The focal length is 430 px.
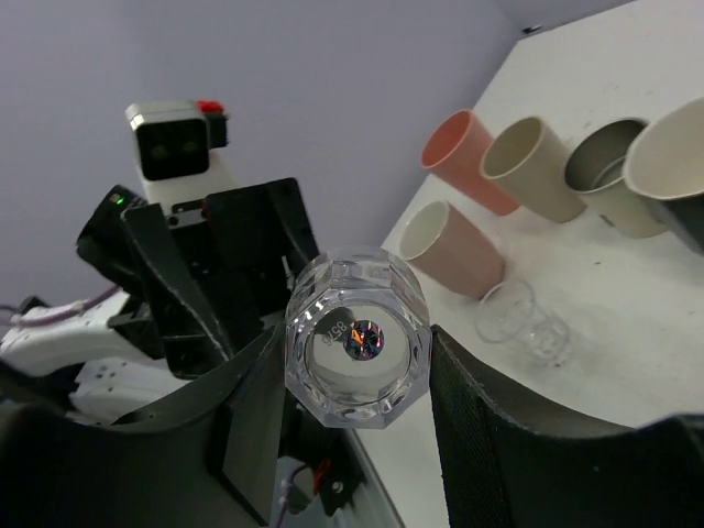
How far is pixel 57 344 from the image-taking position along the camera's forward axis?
421 millimetres

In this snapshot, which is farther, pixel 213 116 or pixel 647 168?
pixel 647 168

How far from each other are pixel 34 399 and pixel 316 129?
568 mm

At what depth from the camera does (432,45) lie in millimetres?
789

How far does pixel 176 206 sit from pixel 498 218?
16.84 inches

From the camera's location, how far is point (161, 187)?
266 millimetres

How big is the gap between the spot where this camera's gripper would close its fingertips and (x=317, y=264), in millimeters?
26

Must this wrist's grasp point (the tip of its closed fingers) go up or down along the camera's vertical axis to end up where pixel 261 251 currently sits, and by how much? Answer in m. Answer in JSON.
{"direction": "up", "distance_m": 0.030}

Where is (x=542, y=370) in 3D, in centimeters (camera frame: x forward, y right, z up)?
(40.1, 17.0, -9.3)

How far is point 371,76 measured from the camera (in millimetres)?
772

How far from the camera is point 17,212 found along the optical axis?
66.9 centimetres

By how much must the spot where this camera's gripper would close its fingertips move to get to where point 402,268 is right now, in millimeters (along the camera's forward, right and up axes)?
(8, 16, 19)

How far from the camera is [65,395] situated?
48.7 cm

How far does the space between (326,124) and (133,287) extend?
55.0 centimetres

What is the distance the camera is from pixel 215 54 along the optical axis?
27.14 inches

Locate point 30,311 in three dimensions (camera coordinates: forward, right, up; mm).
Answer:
(454, -352, -44)

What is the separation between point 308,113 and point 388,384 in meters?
0.706

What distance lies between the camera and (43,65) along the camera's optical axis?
627 millimetres

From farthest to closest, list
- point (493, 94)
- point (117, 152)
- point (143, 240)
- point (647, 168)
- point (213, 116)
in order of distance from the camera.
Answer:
point (493, 94)
point (117, 152)
point (647, 168)
point (213, 116)
point (143, 240)

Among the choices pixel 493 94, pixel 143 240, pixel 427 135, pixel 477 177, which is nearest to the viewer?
pixel 143 240

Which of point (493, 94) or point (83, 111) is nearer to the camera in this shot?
point (83, 111)

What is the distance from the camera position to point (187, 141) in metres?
0.256

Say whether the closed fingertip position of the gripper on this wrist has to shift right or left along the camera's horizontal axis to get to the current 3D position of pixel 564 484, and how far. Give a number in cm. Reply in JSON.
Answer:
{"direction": "right", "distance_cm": 2.5}

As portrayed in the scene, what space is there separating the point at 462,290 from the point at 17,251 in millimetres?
694

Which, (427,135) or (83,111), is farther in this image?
(427,135)

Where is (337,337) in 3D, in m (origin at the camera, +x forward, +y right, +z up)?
(0.130, -0.007, -0.020)
